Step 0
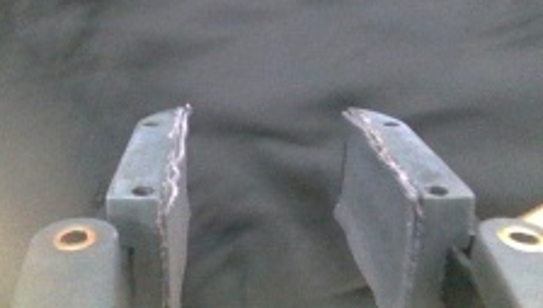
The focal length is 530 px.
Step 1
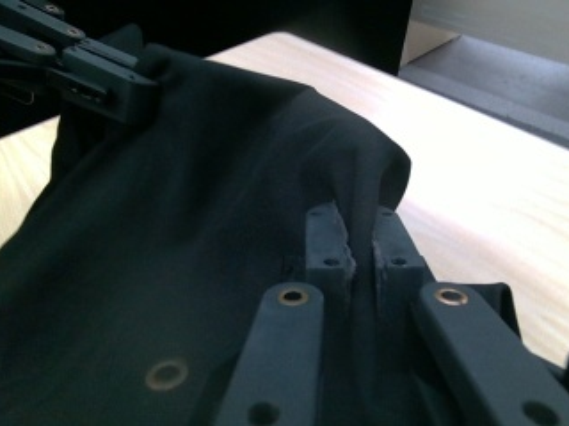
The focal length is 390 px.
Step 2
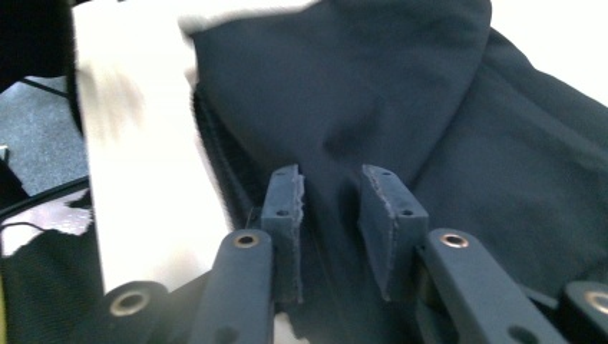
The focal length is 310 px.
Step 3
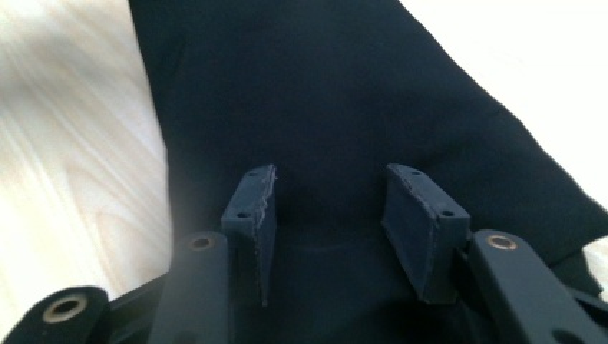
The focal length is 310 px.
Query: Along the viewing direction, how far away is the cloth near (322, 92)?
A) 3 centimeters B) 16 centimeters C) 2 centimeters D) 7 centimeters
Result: B
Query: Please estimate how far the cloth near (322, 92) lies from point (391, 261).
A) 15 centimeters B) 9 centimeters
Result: B
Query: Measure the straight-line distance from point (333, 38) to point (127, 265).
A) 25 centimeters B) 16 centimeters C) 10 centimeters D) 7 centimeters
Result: B
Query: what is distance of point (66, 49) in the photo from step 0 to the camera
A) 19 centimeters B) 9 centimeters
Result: A
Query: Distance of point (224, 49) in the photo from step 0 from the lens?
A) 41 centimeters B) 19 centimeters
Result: B
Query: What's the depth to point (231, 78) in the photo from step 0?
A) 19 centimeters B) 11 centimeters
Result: A
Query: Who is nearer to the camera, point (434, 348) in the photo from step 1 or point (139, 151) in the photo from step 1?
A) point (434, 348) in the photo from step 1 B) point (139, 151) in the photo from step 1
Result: A
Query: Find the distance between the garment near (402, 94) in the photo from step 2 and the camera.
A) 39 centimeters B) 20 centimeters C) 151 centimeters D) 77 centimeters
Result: B
